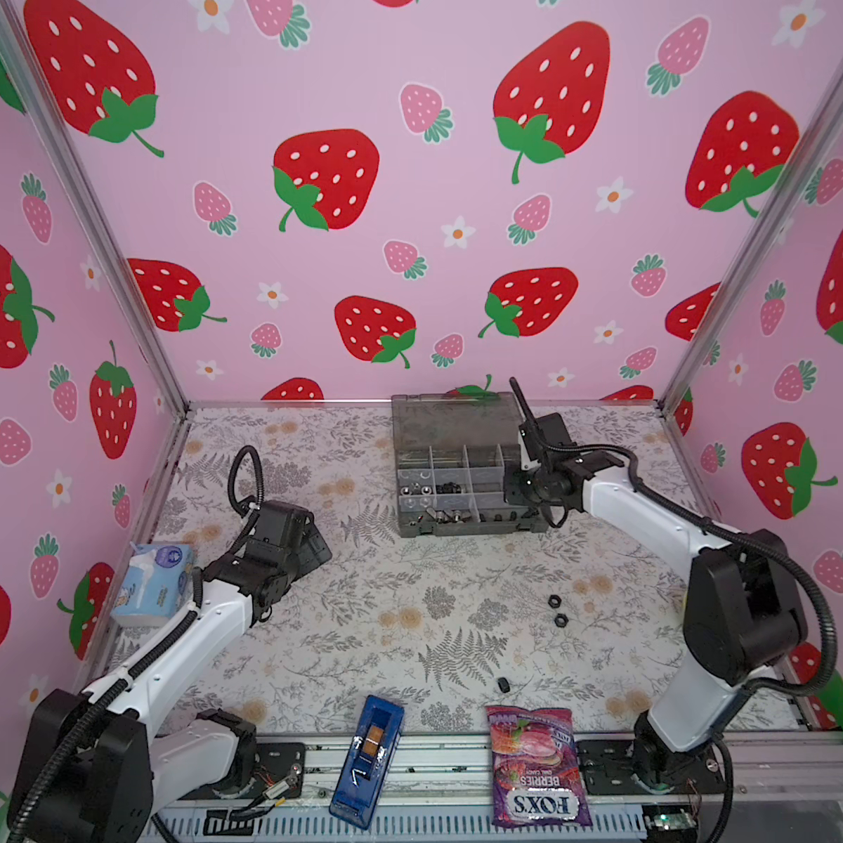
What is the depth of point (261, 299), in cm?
105.4
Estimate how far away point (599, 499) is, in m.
0.639
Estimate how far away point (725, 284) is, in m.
1.020
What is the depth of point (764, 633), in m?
0.488
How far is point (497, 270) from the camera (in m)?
1.024
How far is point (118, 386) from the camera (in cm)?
101.6
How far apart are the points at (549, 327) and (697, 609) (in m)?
0.748
